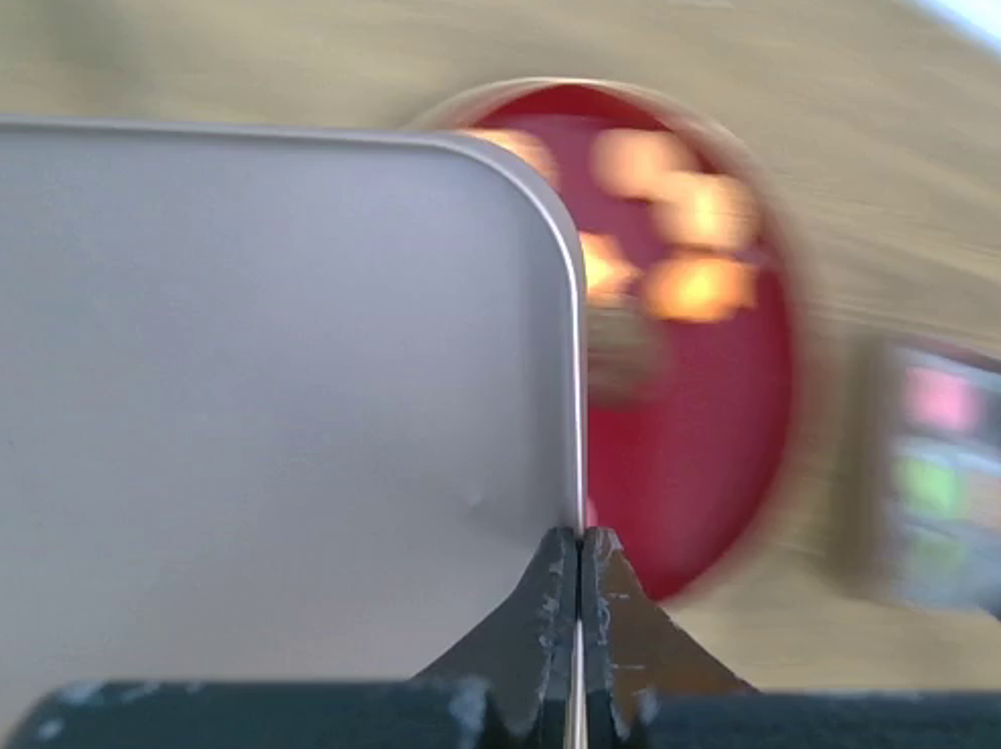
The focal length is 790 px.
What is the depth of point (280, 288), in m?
0.146
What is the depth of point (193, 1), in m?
0.365
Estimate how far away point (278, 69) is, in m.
0.382
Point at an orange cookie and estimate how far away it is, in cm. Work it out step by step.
Position in the image: (633, 160)
Opposite edges: (642, 132), (642, 197)
Span in pixels = 197 - 132 = 65 px
Real span: about 3.9 cm
Depth = focal length * real span / span in pixels = 790 * 3.9 / 65 = 47.4 cm
